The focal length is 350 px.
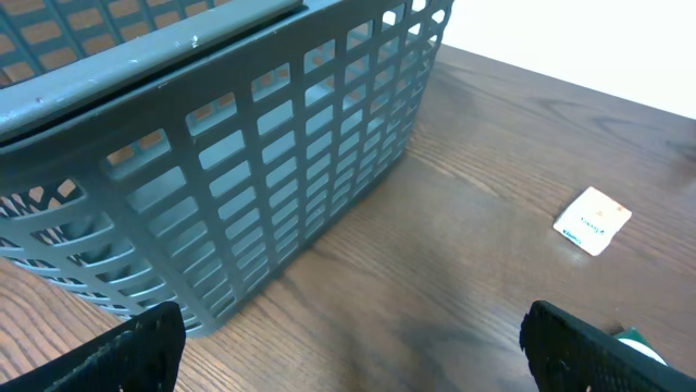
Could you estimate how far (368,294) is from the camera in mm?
350

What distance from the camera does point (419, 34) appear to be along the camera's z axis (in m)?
0.280

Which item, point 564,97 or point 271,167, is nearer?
point 271,167

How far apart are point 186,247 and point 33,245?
70mm

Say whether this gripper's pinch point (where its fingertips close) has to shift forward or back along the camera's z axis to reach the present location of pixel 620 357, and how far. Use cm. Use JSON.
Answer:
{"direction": "back", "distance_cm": 3.1}

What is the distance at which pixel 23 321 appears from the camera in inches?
12.73

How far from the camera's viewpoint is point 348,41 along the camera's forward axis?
0.229 m

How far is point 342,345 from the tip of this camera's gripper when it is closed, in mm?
244

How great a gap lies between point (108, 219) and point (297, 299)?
0.217 m

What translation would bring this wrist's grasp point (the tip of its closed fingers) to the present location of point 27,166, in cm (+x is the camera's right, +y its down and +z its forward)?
(-9.4, -4.3, 0.7)

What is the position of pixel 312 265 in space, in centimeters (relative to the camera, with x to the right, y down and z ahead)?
(-4.0, 7.1, 36.7)

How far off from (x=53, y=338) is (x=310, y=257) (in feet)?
0.791

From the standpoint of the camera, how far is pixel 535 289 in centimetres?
36.0

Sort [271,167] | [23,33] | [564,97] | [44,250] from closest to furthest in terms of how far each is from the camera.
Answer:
[44,250]
[271,167]
[23,33]
[564,97]

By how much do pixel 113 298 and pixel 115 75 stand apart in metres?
0.153

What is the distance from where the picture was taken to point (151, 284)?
219mm

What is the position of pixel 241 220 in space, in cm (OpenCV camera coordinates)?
(-10.0, 2.2, 32.5)

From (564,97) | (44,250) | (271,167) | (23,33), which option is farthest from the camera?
(564,97)

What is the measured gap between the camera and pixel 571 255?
0.386 m

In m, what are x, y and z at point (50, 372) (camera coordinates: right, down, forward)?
(-0.052, 0.031, 0.061)

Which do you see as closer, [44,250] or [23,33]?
[44,250]

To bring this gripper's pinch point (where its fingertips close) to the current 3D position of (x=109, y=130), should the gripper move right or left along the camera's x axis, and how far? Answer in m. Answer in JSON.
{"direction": "left", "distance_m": 0.079}

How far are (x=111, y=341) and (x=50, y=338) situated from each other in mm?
343

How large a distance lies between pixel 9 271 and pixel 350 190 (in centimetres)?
35.5

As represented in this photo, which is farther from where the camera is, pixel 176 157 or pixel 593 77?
pixel 593 77

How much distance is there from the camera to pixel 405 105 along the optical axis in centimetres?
33.4

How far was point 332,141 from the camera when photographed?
0.264 m
